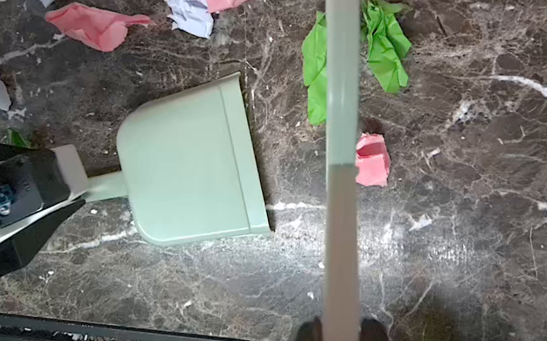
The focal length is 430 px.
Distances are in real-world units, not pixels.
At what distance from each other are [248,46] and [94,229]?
0.694 ft

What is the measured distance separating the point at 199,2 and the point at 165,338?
0.281 metres

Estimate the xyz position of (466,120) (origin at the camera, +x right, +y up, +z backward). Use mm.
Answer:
(153, 36, -317)

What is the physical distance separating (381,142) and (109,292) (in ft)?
0.920

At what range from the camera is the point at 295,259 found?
38.1cm

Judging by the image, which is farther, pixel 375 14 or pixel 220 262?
pixel 220 262

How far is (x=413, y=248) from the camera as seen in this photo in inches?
13.79

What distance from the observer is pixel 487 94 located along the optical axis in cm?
30.8

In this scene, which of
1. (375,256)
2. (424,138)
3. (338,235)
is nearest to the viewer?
(338,235)

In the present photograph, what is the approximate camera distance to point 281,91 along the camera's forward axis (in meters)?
0.353

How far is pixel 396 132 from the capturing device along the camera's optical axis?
13.13 inches

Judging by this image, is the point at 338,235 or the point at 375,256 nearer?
the point at 338,235

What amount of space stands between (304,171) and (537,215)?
18.9 cm

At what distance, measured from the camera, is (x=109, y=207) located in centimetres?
41.7

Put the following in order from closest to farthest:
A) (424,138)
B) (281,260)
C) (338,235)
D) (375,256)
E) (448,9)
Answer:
(338,235)
(448,9)
(424,138)
(375,256)
(281,260)

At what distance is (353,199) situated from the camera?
0.104 metres

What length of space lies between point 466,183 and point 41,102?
0.374 metres

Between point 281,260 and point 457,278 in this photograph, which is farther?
point 281,260

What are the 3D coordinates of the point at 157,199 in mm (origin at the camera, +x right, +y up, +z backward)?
(-94, -20, -387)

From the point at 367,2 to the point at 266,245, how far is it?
8.24 inches

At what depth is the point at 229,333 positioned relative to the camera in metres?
0.412

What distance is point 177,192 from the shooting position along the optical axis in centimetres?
38.0

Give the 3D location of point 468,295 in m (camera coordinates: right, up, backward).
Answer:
(0.161, -0.095, -0.346)
